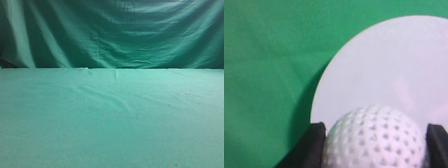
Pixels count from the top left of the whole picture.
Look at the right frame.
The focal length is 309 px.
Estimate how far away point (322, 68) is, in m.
0.20
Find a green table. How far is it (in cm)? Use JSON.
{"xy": [246, 21], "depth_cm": 21.1}
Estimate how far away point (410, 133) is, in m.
0.10
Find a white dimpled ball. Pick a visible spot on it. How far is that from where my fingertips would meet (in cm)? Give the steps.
Where the fingertips would meet: at (378, 149), depth ~ 12.0 cm
White dimpled ball: at (375, 162), depth ~ 9.6 cm
Forward = object depth - fingertip depth = 9.6 - 12.0 = -2.4 cm
Right of the fingertips ~ -0.1 cm
Down from the fingertips ~ -0.2 cm
Total distance = sqrt(forward**2 + right**2 + down**2) = sqrt((-2.4)**2 + (-0.1)**2 + (-0.2)**2) = 2.4 cm
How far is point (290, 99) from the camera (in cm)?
20.0
